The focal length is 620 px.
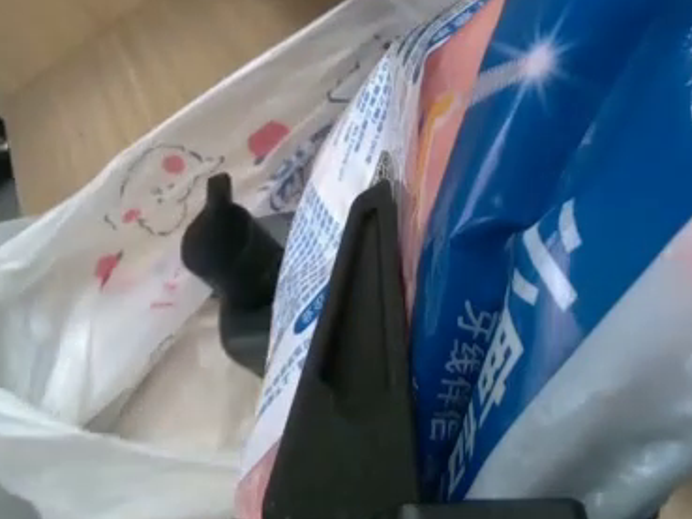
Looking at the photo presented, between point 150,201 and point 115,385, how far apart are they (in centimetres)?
10.1

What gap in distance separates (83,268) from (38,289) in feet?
0.085

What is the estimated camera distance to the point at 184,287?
1.128 feet

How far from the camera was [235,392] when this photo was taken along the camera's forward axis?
0.317m

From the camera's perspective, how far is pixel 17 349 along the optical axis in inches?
12.82

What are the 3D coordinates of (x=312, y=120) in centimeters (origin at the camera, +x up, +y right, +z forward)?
(7.9, -1.9, 34.7)

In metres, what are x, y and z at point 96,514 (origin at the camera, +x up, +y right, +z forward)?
(-0.117, -0.114, 0.285)

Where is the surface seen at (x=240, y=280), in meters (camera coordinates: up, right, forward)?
(-0.008, -0.042, 0.250)

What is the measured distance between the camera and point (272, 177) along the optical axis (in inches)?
14.00

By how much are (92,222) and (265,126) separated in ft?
0.355

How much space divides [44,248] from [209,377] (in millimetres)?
114

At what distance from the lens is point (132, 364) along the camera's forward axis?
13.17 inches

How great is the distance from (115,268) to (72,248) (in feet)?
0.087

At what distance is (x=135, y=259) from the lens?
339 mm

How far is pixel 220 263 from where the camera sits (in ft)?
0.805

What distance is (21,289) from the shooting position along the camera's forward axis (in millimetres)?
334

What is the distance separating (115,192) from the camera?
0.334m
